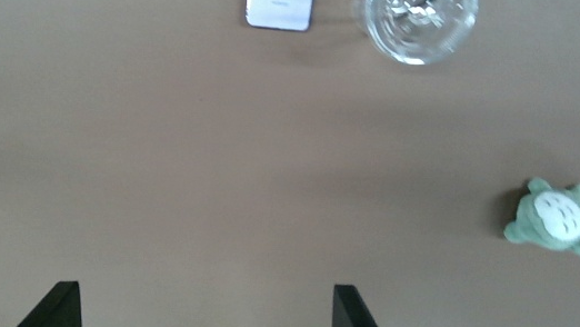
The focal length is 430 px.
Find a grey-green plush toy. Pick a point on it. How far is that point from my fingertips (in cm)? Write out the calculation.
Where the fingertips would meet: pixel (211, 295), depth: about 16.4 cm
Grey-green plush toy: pixel (553, 217), depth: about 53.1 cm
Forward = object depth - fingertip depth = 53.1 - 16.4 = 36.7 cm
Right of the fingertips: about 40.3 cm
Down from the fingertips: about 3.9 cm
Total distance = sqrt(forward^2 + right^2 + down^2) = sqrt(36.7^2 + 40.3^2 + 3.9^2) = 54.6 cm
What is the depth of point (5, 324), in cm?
66.7
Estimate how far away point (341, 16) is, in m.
0.525
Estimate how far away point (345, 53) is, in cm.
53.9
